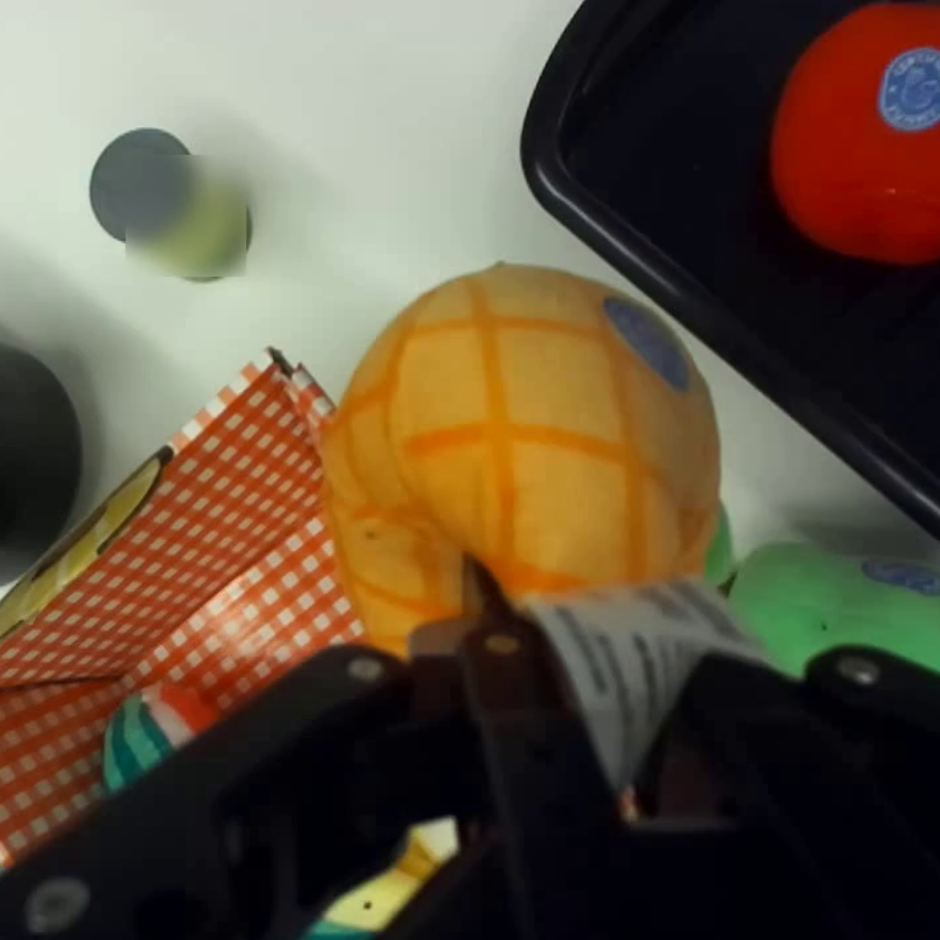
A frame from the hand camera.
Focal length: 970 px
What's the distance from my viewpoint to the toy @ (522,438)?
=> 13.6 centimeters.
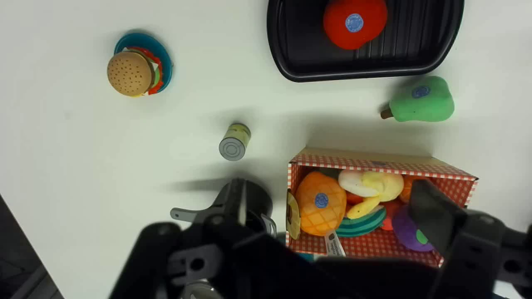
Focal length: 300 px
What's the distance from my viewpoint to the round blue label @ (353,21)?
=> 37.1 centimeters.
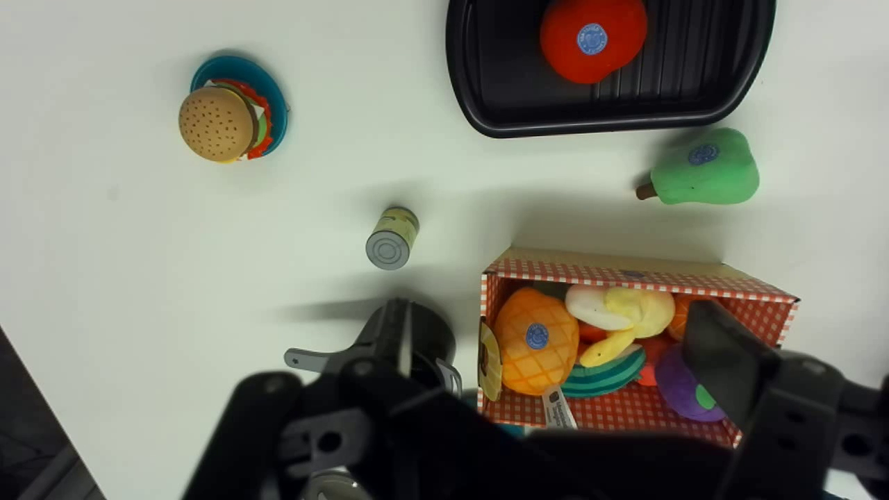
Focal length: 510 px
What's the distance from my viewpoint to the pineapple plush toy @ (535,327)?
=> 45.4 centimeters.
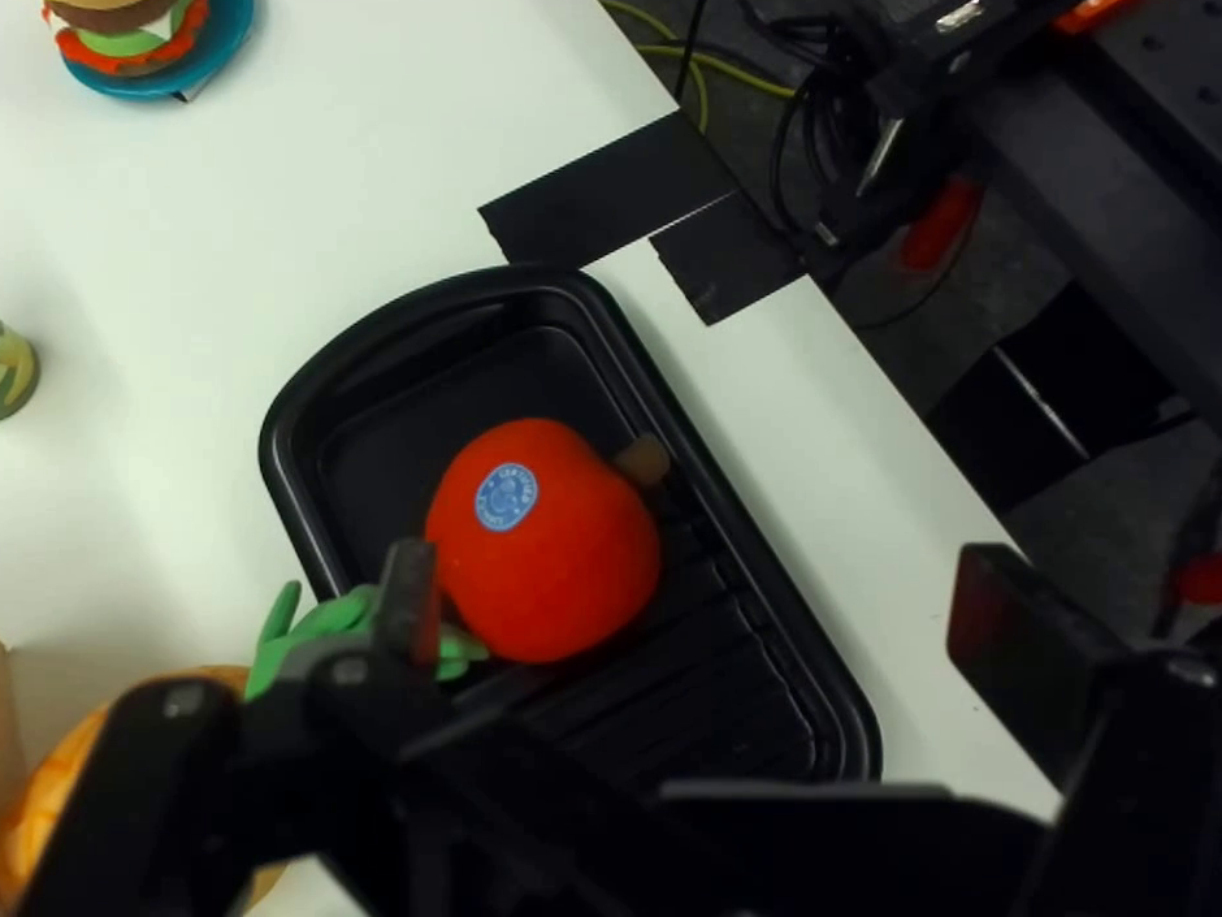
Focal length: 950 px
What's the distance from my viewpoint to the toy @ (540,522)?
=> 30.0 centimeters.
